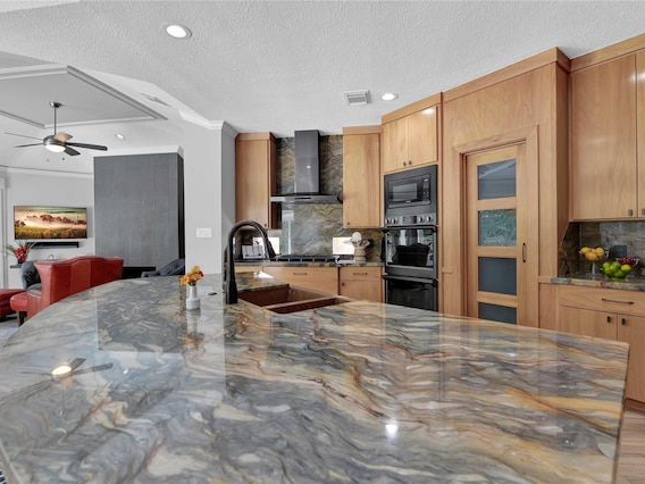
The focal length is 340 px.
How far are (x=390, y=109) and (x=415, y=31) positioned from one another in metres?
1.34

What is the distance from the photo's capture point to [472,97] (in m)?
2.85

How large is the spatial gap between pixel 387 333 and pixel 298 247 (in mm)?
3555

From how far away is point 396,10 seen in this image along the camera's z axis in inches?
79.2

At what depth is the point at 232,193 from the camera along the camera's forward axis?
14.3ft

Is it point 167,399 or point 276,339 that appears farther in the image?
point 276,339

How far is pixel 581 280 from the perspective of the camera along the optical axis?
7.35 ft

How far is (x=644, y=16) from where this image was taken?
6.56 ft

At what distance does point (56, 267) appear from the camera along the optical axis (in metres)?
4.01

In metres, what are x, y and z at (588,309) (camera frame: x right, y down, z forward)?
(1.79, 0.45, 2.23)

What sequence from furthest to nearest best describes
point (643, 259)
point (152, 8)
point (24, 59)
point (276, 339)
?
point (24, 59)
point (643, 259)
point (152, 8)
point (276, 339)

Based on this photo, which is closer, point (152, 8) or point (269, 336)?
point (269, 336)

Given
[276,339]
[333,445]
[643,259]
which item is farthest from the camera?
[643,259]

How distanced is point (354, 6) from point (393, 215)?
2.00 m

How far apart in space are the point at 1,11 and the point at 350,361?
2921mm

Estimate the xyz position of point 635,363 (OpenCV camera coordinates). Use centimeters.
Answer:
(195, 75, 206)

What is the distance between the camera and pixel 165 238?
6.44 metres

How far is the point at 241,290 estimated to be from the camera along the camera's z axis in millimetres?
2013

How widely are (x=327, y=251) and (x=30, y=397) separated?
388cm

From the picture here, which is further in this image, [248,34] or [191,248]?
[191,248]

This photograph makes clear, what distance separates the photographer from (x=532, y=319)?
2.50 meters

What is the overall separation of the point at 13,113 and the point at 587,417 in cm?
695

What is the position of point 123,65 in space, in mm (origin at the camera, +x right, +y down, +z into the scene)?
(-1596, -1418, 2766)
